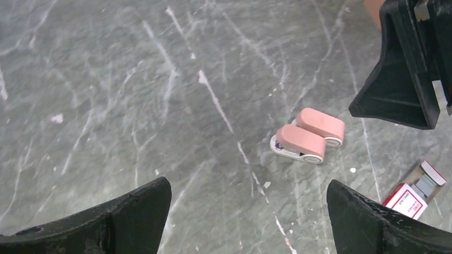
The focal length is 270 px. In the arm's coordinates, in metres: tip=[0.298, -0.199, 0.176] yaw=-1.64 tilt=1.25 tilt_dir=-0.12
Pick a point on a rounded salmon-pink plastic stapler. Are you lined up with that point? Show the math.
Rounded salmon-pink plastic stapler: at (297, 143)
Where the gripper would land, going straight down: (232, 217)
Error right in the image: about 0.066 m
Error up in the image: about 0.077 m
Image right, in the arm's axes = (cos(yaw), sin(yaw)) = (cos(-1.64), sin(-1.64)) = (-0.069, -0.998)
Image up, in the arm's axes = (-sin(yaw), cos(yaw)) = (0.998, -0.069)
Move = error right * image right + error up * image up = 0.066 * (-0.069, -0.998) + 0.077 * (0.998, -0.069) = (0.072, -0.071) m
Goal = tip + move = (0.298, -0.199) + (0.072, -0.071) = (0.370, -0.270) m
Distance to move = sqrt(0.072^2 + (-0.071)^2) = 0.101 m
Lined up (within 0.02 m)? 0.101 >= 0.02, so no
